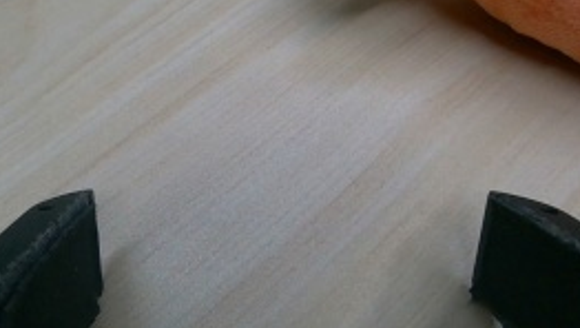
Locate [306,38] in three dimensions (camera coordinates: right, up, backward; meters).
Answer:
(0.004, 0.036, -0.143)

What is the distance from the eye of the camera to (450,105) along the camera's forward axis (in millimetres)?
133

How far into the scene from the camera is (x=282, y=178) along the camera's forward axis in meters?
0.118

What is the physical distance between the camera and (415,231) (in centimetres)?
11.4

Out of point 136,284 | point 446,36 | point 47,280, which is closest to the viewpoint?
point 47,280

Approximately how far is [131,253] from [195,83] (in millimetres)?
51

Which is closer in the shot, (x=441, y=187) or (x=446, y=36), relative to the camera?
(x=441, y=187)

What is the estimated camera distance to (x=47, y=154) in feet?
0.381

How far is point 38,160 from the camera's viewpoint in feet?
0.377

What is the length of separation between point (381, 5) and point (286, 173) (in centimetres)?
6.7

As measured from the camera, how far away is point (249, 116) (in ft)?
0.416

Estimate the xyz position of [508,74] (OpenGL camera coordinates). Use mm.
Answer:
(60, 25, -140)

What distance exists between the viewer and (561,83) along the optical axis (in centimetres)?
14.0

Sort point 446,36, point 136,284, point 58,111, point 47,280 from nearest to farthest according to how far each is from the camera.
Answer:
point 47,280
point 136,284
point 58,111
point 446,36

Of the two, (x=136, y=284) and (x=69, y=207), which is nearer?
(x=69, y=207)

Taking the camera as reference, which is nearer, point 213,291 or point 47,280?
point 47,280

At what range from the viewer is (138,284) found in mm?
102

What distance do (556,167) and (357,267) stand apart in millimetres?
58

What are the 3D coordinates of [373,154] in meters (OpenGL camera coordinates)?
(0.020, 0.002, -0.124)

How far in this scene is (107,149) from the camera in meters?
0.118

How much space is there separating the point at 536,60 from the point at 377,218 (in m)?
0.071

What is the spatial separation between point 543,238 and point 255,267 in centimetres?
5.6

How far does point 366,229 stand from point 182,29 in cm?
7.9
